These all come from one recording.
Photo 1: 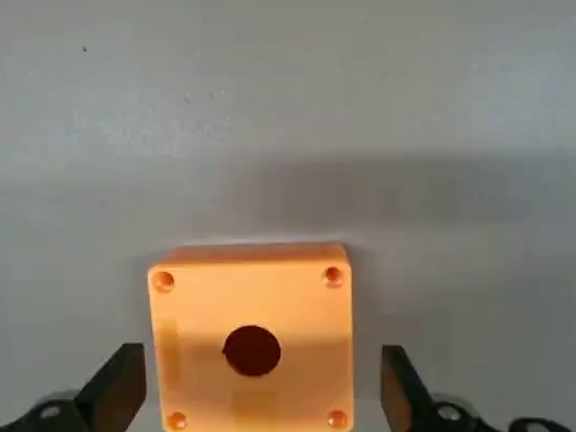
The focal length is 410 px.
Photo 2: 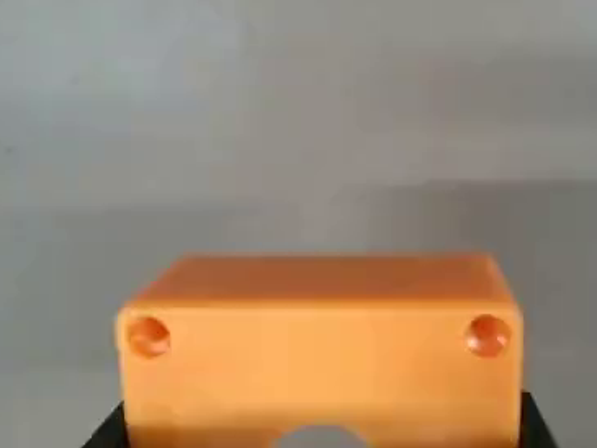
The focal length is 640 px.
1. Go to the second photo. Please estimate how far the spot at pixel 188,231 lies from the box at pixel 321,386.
The distance is about 7 inches.
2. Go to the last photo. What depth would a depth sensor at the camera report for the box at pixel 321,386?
5 inches.
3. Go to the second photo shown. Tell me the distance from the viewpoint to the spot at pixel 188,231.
Depth: 12 inches.
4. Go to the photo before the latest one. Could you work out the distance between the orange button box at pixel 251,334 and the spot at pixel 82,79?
approx 5 inches
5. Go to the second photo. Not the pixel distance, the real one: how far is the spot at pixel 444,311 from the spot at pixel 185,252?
8 inches or so.
